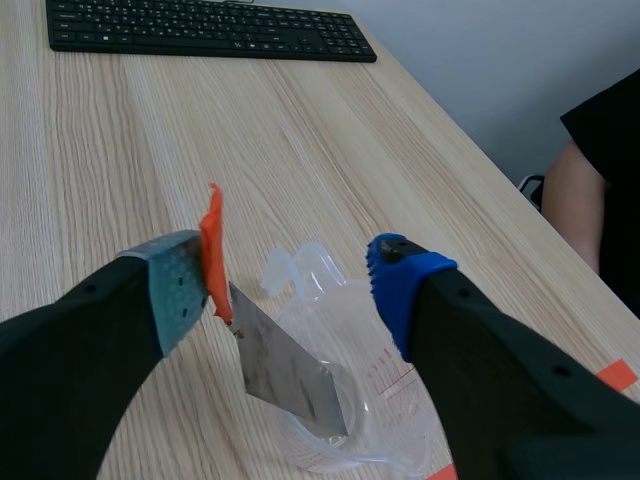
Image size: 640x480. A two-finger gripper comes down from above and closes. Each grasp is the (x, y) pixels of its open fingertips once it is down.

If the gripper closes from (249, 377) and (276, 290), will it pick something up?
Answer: No

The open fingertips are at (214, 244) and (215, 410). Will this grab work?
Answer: No

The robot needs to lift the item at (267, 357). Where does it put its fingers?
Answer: [[189, 351], [370, 391]]

